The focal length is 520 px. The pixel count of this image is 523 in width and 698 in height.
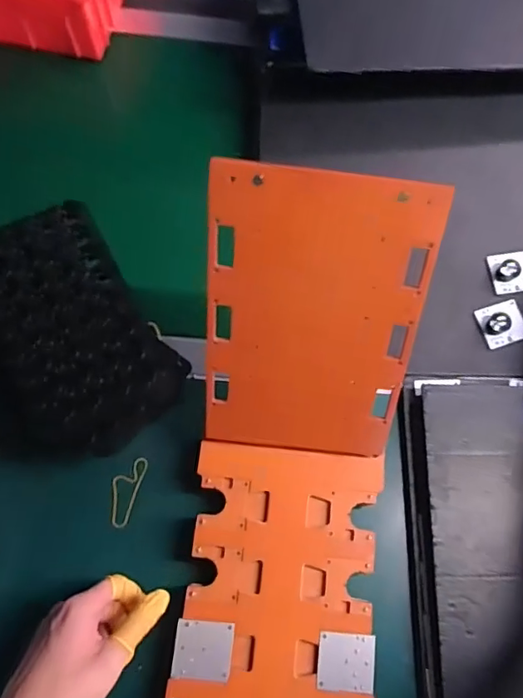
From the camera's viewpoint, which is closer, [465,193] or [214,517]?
[214,517]

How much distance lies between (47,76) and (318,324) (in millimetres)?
539

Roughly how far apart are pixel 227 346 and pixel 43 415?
0.16 metres

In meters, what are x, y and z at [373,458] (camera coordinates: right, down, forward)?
(0.103, 0.101, 0.466)

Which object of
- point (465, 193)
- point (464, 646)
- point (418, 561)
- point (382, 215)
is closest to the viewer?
point (382, 215)

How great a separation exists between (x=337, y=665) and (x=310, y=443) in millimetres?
185

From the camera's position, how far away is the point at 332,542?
17.50 inches

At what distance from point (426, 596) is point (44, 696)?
0.31m

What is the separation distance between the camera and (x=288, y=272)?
1.280 feet

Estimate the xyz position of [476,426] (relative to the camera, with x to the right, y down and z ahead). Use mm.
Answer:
(208, 75, 488)

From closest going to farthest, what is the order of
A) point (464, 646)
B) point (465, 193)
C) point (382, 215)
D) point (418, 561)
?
point (382, 215), point (464, 646), point (418, 561), point (465, 193)

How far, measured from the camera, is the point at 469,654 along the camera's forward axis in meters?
0.41

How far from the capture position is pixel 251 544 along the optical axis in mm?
442

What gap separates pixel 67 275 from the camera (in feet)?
1.51

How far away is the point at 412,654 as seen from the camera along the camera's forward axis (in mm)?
432

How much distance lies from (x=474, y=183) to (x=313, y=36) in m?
0.26

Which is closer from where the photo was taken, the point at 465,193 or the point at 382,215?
the point at 382,215

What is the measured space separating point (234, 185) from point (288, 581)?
31.8 centimetres

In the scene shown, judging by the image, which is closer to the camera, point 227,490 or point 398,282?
point 398,282

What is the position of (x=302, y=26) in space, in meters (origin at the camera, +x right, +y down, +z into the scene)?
(0.044, -0.334, 0.578)

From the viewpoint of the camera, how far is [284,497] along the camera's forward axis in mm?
458

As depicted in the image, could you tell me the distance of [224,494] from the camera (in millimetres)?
458

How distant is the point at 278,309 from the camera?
40.5cm
